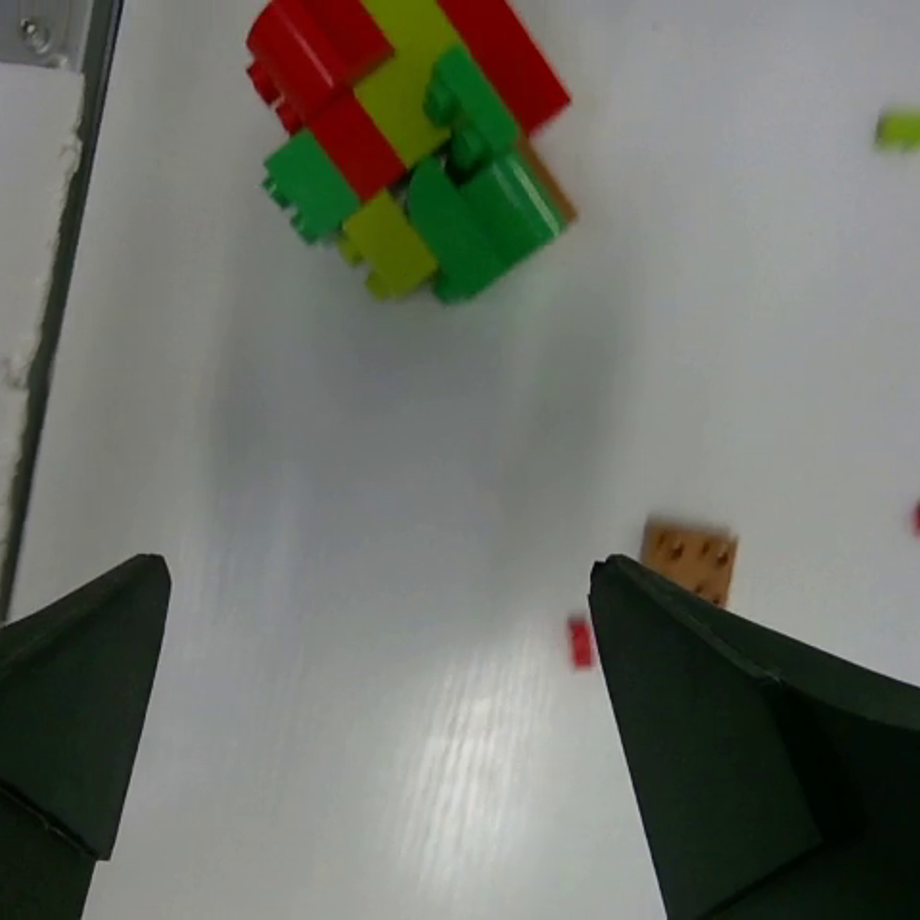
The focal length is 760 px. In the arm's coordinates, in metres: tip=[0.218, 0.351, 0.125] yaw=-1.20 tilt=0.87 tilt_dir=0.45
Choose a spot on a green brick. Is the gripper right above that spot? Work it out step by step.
Green brick: pixel (441, 219)
Going straight down, the gripper lands at: (413, 529)
Gap right in the picture ≈ 0.013 m
Gap up in the picture ≈ 0.107 m
Picture right, in the arm's axes = (cos(yaw), sin(yaw)) = (cos(-1.20), sin(-1.20)) = (0.362, -0.932)
Picture up, in the arm's axes = (-sin(yaw), cos(yaw)) = (0.932, 0.362)
Move = gap right × picture right + gap up × picture up = 0.013 × (0.362, -0.932) + 0.107 × (0.932, 0.362) = (0.104, 0.027) m
New position = tip + move = (0.218, 0.351) + (0.104, 0.027) = (0.322, 0.378) m
Length of the move = √(0.104² + 0.027²) = 0.107 m
Lined up (within 0.02 m)? 0.107 ≥ 0.02, so no
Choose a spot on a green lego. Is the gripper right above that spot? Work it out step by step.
Green lego: pixel (305, 183)
Going straight down, the gripper lands at: (413, 529)
Gap right in the picture ≈ -0.033 m
Gap up in the picture ≈ 0.118 m
Picture right, in the arm's axes = (cos(yaw), sin(yaw)) = (cos(-1.20), sin(-1.20)) = (0.362, -0.932)
Picture up, in the arm's axes = (-sin(yaw), cos(yaw)) = (0.932, 0.362)
Move = gap right × picture right + gap up × picture up = -0.033 × (0.362, -0.932) + 0.118 × (0.932, 0.362) = (0.098, 0.073) m
New position = tip + move = (0.218, 0.351) + (0.098, 0.073) = (0.316, 0.424) m
Length of the move = √(0.098² + 0.073²) = 0.122 m
Lined up (within 0.02 m)? 0.122 ≥ 0.02, so no
